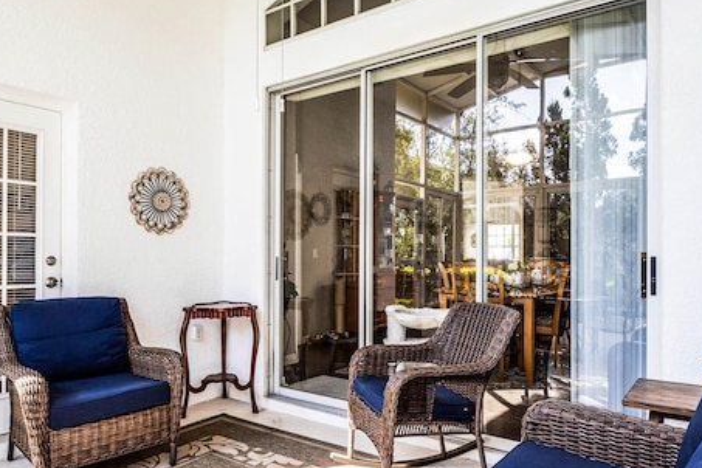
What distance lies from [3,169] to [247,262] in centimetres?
174

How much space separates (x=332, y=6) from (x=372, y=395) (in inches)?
111

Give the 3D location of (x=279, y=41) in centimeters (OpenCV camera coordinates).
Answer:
(-56, -153, 412)

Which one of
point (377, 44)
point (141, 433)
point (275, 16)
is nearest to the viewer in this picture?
point (141, 433)

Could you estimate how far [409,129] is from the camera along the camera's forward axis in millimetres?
3536

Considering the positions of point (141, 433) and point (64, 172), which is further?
point (64, 172)

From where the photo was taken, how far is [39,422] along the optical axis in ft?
8.21

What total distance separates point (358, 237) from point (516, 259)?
1.21 m

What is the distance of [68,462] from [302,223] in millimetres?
2191

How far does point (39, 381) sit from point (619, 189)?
9.97 ft

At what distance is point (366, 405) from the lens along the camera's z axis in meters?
2.62

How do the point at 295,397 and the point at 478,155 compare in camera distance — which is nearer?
the point at 478,155

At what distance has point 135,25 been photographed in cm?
385

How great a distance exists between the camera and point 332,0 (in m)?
3.84

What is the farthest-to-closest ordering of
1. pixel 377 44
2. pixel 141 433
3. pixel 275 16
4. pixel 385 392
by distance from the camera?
pixel 275 16 → pixel 377 44 → pixel 141 433 → pixel 385 392

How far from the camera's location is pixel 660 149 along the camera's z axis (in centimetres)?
247

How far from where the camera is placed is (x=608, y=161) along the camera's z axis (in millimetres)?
2696

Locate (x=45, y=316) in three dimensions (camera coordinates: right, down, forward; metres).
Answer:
(-1.74, 0.48, 3.03)

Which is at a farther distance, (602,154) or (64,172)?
(64,172)

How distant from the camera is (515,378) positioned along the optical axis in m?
3.05

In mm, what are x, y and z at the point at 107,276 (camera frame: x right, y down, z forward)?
(-1687, 298, 3661)

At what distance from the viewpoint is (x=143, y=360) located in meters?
3.13

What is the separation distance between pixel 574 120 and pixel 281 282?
2490 mm
